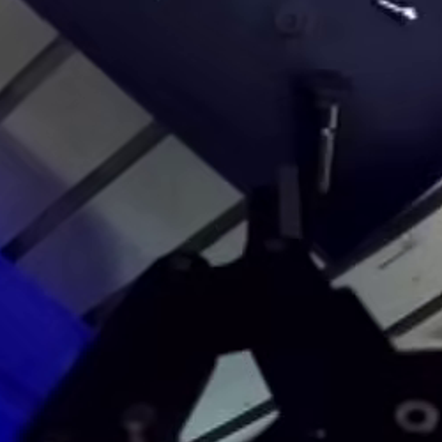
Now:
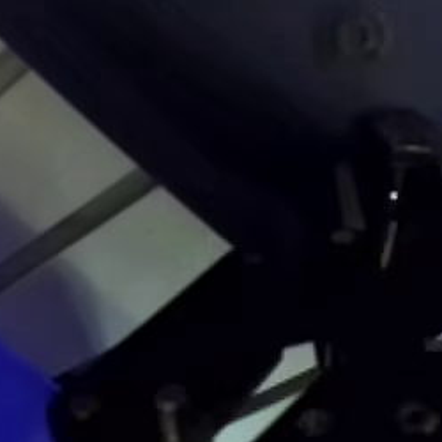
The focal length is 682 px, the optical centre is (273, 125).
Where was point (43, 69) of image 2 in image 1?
[85, 50]
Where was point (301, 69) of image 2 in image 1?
[254, 45]
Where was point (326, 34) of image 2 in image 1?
[268, 19]
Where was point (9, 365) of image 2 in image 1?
[47, 303]
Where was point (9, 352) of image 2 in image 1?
[46, 294]
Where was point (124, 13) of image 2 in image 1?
[132, 13]
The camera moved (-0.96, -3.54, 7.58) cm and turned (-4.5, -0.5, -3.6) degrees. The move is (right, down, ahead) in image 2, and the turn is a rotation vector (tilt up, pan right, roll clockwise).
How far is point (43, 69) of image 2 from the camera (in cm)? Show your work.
Same point in image 1: (85, 50)
Lens distortion: too large to triangulate
Estimated depth ≈ 14.2 cm
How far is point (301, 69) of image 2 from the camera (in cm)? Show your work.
Same point in image 1: (254, 45)
Lens distortion: small
Corrected for the turn = (254, 45) rotated by (4.5, 0.5, 3.6) degrees = (267, -11)
Parallax in y = -11 - 69 = -80 px
Pixels from centre = -11 - 125 = -136 px
Depth = (focal length · move down - pixels from centre · move ahead) / parallax = (682 · (-3.54) - (-136) · 7.58) / (-80) = (-2414.28 - (-1030.88)) / (-80) = -1383.4 / (-80) = 17.3 cm
